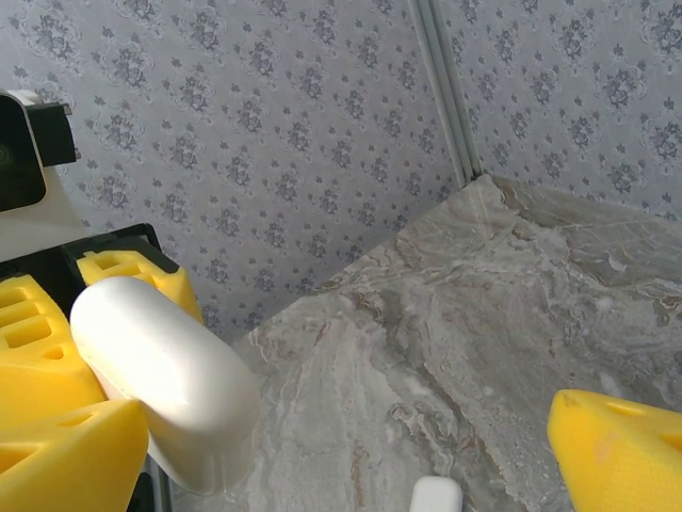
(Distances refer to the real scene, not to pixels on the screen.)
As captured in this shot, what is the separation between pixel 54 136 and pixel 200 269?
551mm

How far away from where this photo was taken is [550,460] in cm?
36.7

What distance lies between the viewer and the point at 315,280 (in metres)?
0.802

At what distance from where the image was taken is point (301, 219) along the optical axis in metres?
0.744

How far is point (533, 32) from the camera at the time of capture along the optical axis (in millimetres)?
575

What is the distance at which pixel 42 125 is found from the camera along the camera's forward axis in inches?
6.14

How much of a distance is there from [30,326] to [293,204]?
618 mm

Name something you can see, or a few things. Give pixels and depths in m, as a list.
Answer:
- case (164,379): 0.088 m

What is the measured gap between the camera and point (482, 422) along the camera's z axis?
42.0cm

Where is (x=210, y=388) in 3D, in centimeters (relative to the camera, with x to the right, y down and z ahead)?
(-2.8, 2.8, 8.8)

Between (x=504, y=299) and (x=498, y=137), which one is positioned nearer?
(x=504, y=299)

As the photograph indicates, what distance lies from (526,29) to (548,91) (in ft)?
0.302

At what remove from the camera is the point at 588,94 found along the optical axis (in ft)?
1.826

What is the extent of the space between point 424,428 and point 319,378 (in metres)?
0.167

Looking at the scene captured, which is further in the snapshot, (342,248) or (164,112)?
(342,248)

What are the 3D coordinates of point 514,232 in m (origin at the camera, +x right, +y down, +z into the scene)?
(0.262, -0.036, 0.636)

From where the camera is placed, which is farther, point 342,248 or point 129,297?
point 342,248

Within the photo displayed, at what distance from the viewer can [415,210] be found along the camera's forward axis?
84.9cm
